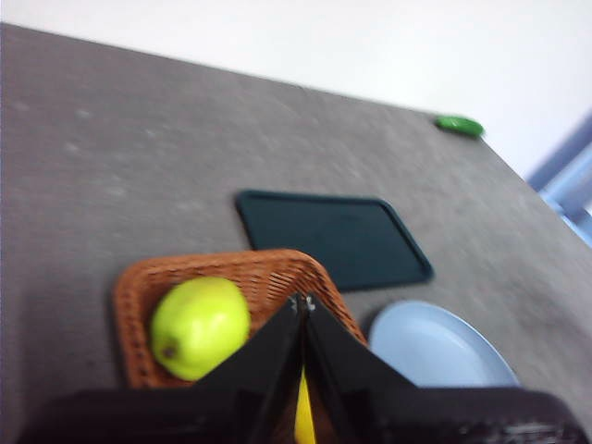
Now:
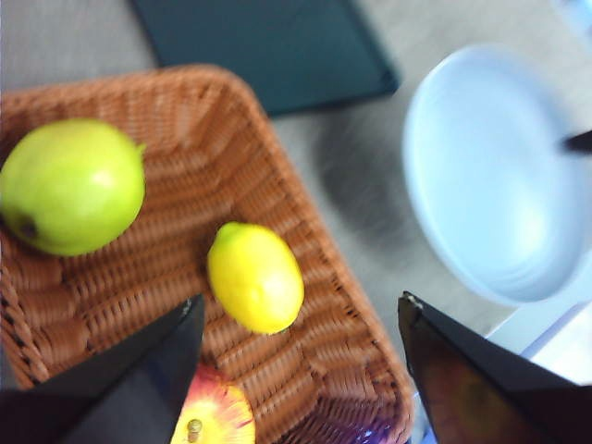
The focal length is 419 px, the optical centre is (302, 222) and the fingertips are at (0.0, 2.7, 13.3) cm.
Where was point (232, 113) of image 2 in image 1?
[310, 280]
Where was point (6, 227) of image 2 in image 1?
[152, 351]
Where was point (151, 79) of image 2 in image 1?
[252, 255]
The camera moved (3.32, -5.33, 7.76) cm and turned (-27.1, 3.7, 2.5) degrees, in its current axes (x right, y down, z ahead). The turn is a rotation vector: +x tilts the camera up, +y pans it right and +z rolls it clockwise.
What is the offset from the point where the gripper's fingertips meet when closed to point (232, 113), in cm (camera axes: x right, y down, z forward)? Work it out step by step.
In image 1: (310, 280)
Lens distortion: small
Corrected for the turn = (310, 280) rotated by (27.1, -3.7, -2.5) degrees = (280, 76)
Shift in x = 280 - 232 = 48 px
Pixels from centre = 280 - 302 = -22 px
Depth = (focal length × move right - pixels from centre × move ahead) / shift = (419 × 3.32 - (-22) × 7.76) / 48 = (1391.08 - (-170.72)) / 48 = 1561.8 / 48 = 32.5 cm
Right of the camera = (x - centre x) × depth / focal length = (232 - 302) × 32.5 / 419 = -5.4 cm
Down from the camera = (y - centre y) × depth / focal length = (113 - 222) × 32.5 / 419 = -8.5 cm
From the fingertips = (right, down, depth) - fingertips = (-5.4, -8.5, 32.5) - (0.0, 2.7, 13.3) = (-5.4, -11.2, 19.2) cm
Between the fingers? no
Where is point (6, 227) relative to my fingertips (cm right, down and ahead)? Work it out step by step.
In image 1: (152, 351)
Lens distortion: small
Corrected for the turn = (152, 351) rotated by (27.1, -3.7, -2.5) degrees = (127, 156)
Shift in x = 127 - 6 = 121 px
Pixels from centre = 127 - 302 = -175 px
Depth = (focal length × move right - pixels from centre × move ahead) / shift = (419 × 3.32 - (-175) × 7.76) / 121 = (1391.08 - (-1358)) / 121 = 2749.08 / 121 = 22.7 cm
Right of the camera = (x - centre x) × depth / focal length = (6 - 302) × 22.7 / 419 = -16.0 cm
Down from the camera = (y - centre y) × depth / focal length = (227 - 222) × 22.7 / 419 = 0.3 cm
From the fingertips = (right, down, depth) - fingertips = (-16.0, 0.3, 22.7) - (0.0, 2.7, 13.3) = (-16.0, -2.4, 9.4) cm
Between the fingers? no
